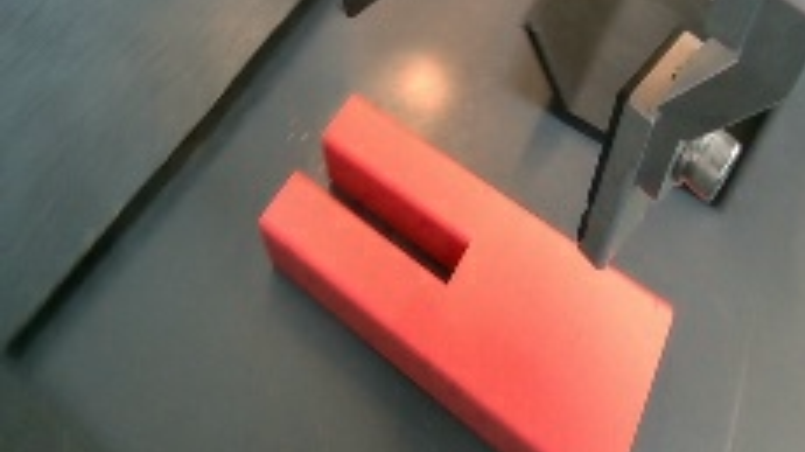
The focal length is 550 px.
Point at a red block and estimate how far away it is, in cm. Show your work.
Pixel: (551, 355)
Endpoints: (329, 175), (638, 423)
Apparent span = √((638 - 329)² + (423 - 175)²) = 396 px
Actual span ≈ 14.9 cm
Depth = focal length · actual span / apparent span = 550 · 14.9 / 396 = 20.7 cm
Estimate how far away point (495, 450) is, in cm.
20.4
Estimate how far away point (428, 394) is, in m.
0.212
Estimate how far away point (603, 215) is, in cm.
12.0
